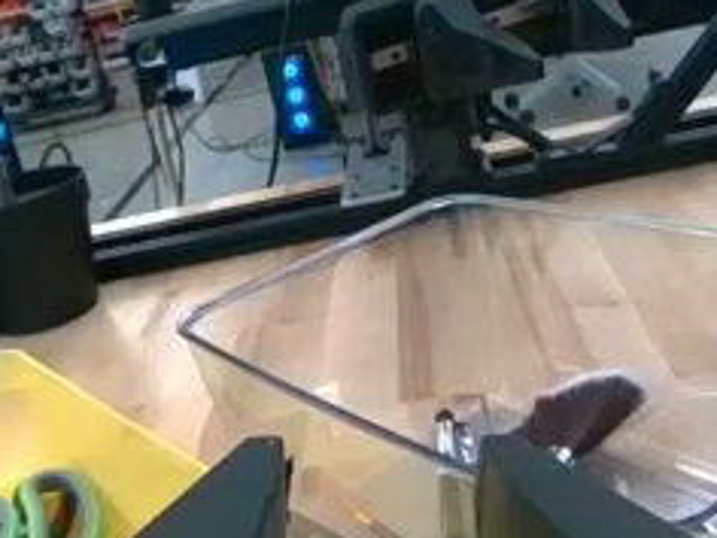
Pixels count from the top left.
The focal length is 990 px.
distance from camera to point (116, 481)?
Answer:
About 424 millimeters from the camera.
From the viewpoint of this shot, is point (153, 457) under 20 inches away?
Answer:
yes
